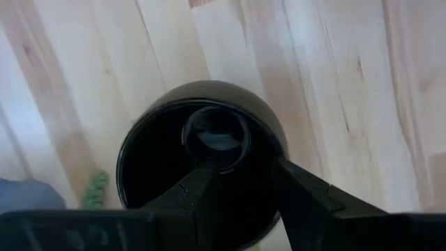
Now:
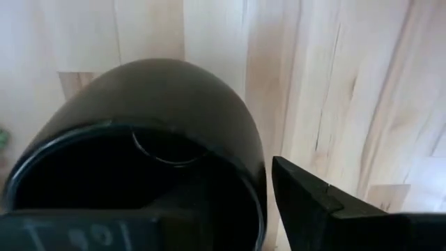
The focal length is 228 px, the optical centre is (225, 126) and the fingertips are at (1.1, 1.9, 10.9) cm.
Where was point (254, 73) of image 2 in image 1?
[268, 79]
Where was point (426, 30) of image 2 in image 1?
out of view
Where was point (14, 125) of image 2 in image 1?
[107, 165]
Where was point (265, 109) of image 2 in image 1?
[286, 106]
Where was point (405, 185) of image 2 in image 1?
out of view
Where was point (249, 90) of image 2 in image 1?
[268, 93]
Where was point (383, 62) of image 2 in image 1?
[380, 36]
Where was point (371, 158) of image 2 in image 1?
[412, 125]
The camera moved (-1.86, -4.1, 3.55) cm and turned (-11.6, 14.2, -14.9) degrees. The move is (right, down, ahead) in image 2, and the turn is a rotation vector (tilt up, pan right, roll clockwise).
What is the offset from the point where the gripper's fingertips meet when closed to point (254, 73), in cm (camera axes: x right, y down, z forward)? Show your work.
Same point in image 1: (268, 79)
Lens distortion: small
With the camera's turn undone = (268, 79) rotated by (11.6, -14.2, 14.9) degrees = (229, 36)
Disparity in y = 36 − 73 = -37 px
Pixels from centre = 36 − 126 = -90 px
Depth = (focal length × move down − pixels from centre × move ahead) / disparity = (228 × (-4.1) − (-90) × 3.55) / (-37) = (-934.8 − (-319.5)) / (-37) = -615.3 / (-37) = 16.6 cm
Right of the camera = (x − centre x) × depth / focal length = (254 − 225) × 16.6 / 228 = 2.1 cm
Down from the camera = (y − centre y) × depth / focal length = (73 − 126) × 16.6 / 228 = -3.9 cm
Offset = (right, down, depth) − fingertips = (2.1, -3.9, 16.6) − (1.1, 1.9, 10.9) = (1.0, -5.8, 5.7) cm
Between the fingers? no
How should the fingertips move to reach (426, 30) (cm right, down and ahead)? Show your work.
Same point in image 1: out of view, so can't triangulate
Estimated depth ≈ 17.7 cm
Right of the camera ≈ 15.8 cm
Down from the camera ≈ -7.6 cm
Offset = (right, down, depth) − fingertips = (15.8, -7.6, 17.7) − (1.1, 1.9, 10.9) = (14.7, -9.5, 6.8) cm
Between the fingers? no
